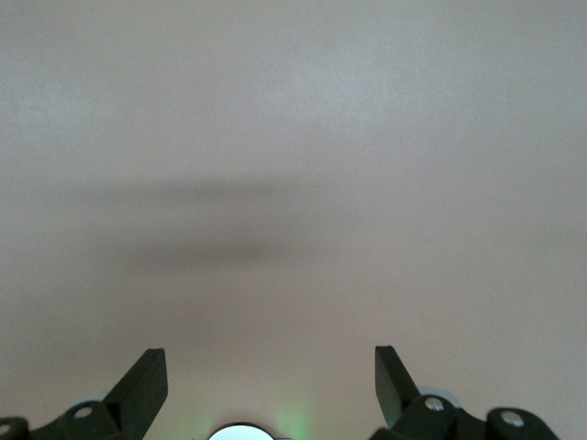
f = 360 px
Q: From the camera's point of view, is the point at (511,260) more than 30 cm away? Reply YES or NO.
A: YES.
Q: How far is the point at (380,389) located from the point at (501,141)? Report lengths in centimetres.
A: The direct distance between the point at (380,389) and the point at (501,141) works out to 51.9 cm.
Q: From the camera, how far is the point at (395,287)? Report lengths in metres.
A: The distance between the lens and the point at (395,287) is 0.594 m.
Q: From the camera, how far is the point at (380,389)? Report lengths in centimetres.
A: The estimated depth of the point at (380,389) from the camera is 13.9 cm.
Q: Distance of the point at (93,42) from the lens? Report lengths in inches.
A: The range from the camera to the point at (93,42) is 19.5 in.
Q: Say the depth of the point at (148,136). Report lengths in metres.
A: The depth of the point at (148,136) is 0.529 m.
